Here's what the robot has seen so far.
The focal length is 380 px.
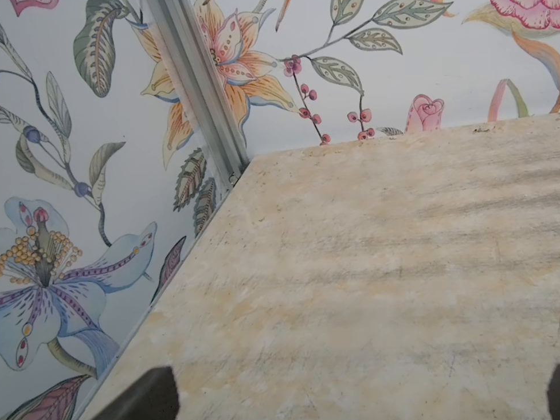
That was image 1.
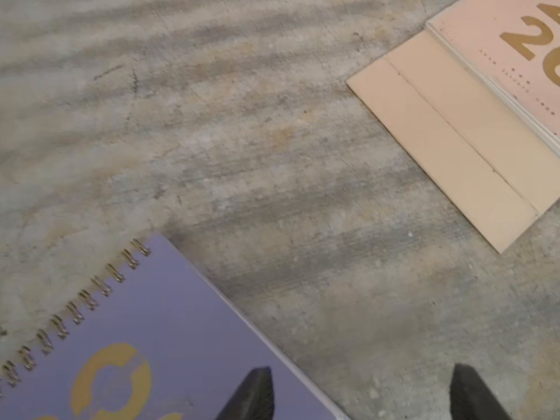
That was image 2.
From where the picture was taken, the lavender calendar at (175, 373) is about 21.1 cm away.
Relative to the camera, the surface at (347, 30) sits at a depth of 28.7 cm.
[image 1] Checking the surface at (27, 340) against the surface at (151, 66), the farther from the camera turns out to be the surface at (151, 66).
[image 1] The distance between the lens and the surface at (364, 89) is 48.0 cm.
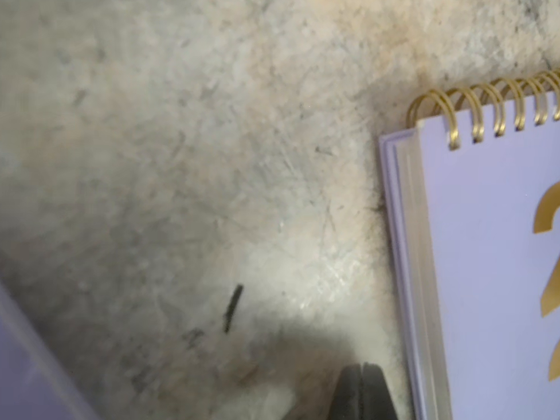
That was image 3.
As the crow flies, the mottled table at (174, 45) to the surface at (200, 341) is 5.5 cm.
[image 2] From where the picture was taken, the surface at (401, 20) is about 28.4 cm away.
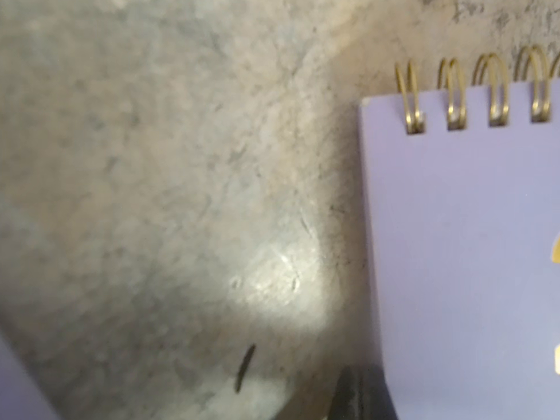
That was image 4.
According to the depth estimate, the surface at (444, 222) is 7.9 cm from the camera.
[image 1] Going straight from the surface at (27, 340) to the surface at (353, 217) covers 26.8 cm.
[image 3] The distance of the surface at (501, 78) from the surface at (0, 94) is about 11.5 cm.
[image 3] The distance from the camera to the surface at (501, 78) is 10.2 cm.
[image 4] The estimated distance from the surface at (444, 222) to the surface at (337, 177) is 2.7 cm.
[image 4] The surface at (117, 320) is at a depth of 7.7 cm.
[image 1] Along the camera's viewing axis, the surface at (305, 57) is 48.3 cm out.
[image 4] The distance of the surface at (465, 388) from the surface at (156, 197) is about 7.6 cm.
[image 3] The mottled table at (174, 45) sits 7.7 cm from the camera.
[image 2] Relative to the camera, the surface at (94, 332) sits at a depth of 22.5 cm.
